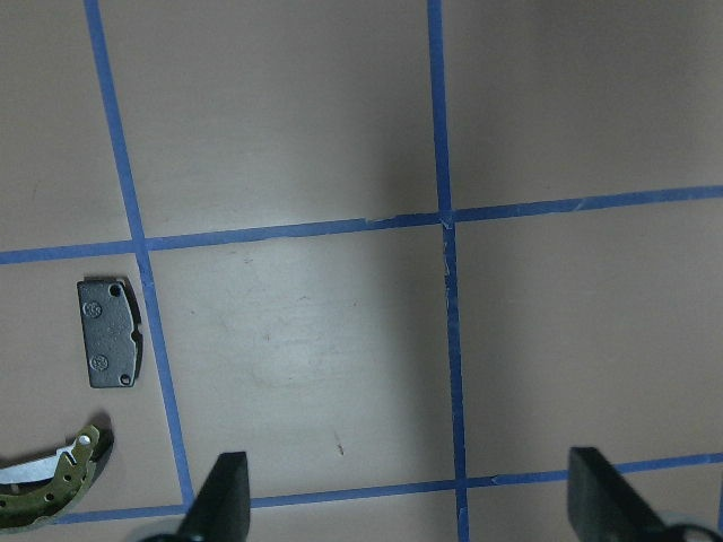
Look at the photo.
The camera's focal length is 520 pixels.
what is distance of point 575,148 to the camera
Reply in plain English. Looking through the camera, point 575,148 is about 0.398 m away.
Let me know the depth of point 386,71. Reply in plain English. From the viewpoint of this photo, point 386,71 is 0.383 m away.
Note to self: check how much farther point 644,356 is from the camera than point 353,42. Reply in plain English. The front-to-back separation from point 353,42 back to point 644,356 is 0.062 m.
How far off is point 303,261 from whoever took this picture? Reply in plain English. The distance between the lens and point 303,261 is 0.414 m.
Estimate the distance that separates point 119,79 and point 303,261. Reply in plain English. Point 119,79 and point 303,261 are 0.188 m apart.
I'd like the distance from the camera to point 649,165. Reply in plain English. Seen from the camera, point 649,165 lies at a depth of 0.402 m.
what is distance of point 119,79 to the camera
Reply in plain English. From the viewpoint of this photo, point 119,79 is 0.380 m away.
